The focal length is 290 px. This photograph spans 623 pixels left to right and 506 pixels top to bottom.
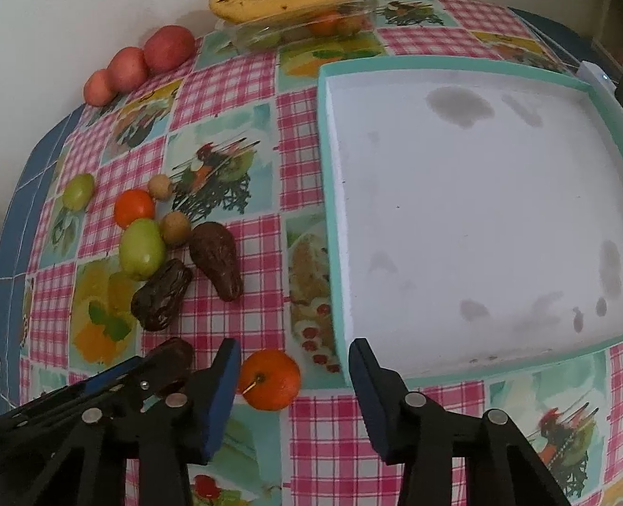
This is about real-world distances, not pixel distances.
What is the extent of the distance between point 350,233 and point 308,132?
0.328 ft

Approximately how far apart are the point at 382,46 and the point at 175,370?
34.3 cm

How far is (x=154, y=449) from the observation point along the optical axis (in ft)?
0.164

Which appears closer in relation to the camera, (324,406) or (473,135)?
(324,406)

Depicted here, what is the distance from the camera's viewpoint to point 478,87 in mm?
196

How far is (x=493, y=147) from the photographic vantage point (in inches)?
7.02

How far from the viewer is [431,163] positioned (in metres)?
0.185

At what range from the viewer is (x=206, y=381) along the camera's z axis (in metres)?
0.082

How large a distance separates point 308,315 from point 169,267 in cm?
10.5

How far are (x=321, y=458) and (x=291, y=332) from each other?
84mm

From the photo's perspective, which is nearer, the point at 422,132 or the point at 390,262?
the point at 390,262

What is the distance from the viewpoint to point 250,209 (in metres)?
0.210

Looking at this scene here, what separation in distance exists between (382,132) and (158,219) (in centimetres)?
20.1

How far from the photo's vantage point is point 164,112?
0.282m

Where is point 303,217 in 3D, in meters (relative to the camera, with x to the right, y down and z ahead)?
(-0.005, -0.024, 0.198)

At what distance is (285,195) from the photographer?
0.679 feet

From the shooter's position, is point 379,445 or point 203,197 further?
point 203,197

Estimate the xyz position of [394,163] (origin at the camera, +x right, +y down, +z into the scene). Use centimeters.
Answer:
(5.8, -6.3, 19.1)

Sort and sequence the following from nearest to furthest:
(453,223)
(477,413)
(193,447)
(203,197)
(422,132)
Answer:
(193,447) < (477,413) < (453,223) < (422,132) < (203,197)

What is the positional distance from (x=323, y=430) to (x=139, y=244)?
7.06 inches

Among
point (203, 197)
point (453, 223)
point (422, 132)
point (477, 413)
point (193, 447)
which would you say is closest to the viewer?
point (193, 447)

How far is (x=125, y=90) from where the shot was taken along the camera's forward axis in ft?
1.096

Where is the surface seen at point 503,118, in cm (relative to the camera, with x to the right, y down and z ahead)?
(16.2, -11.5, 18.3)
